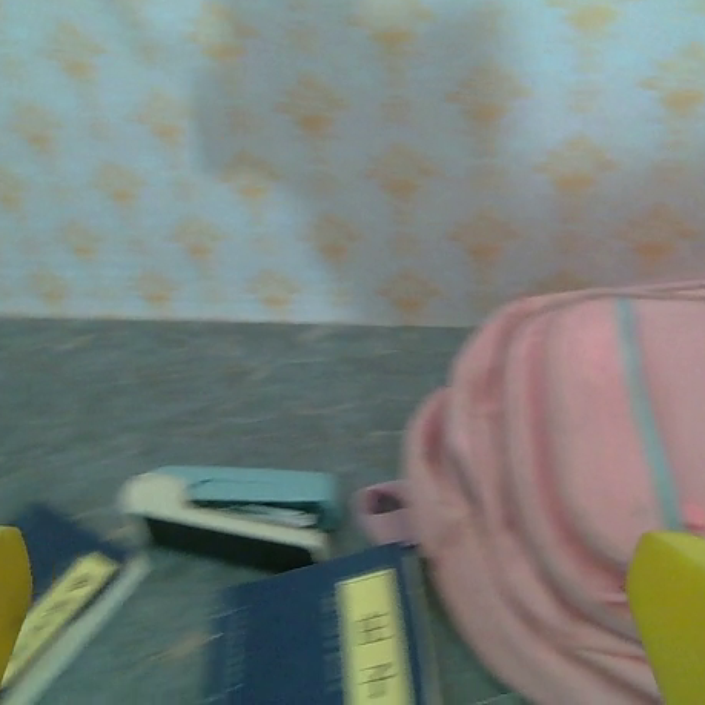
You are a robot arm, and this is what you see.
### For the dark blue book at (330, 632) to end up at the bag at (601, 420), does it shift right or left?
right

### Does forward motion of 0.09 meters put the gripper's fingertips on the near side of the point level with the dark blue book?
yes

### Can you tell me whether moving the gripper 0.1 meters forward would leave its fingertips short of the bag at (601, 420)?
yes

